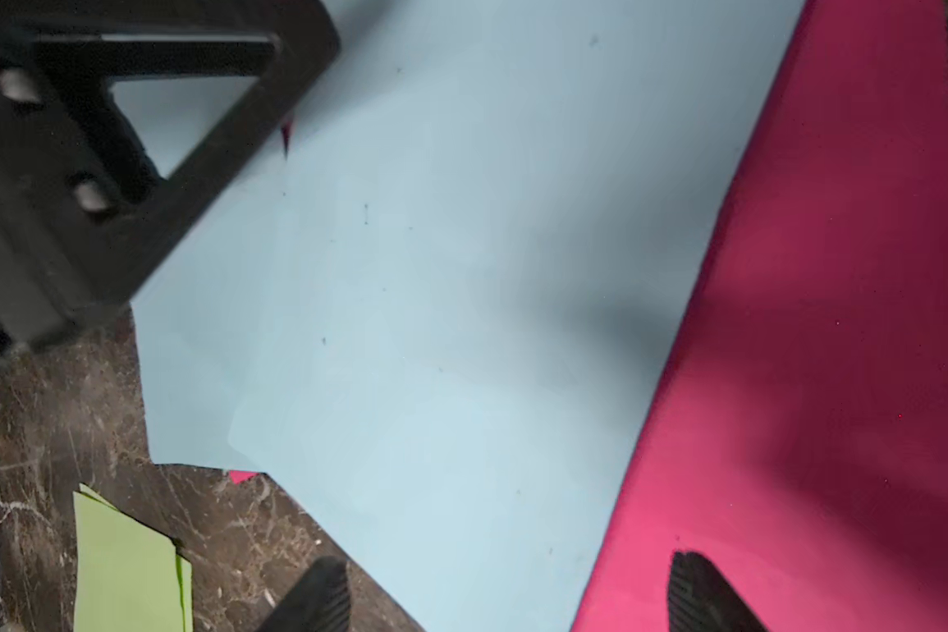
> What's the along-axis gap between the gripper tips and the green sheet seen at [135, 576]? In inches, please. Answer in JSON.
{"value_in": 5.2}
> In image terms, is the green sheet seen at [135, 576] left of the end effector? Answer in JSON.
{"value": true}
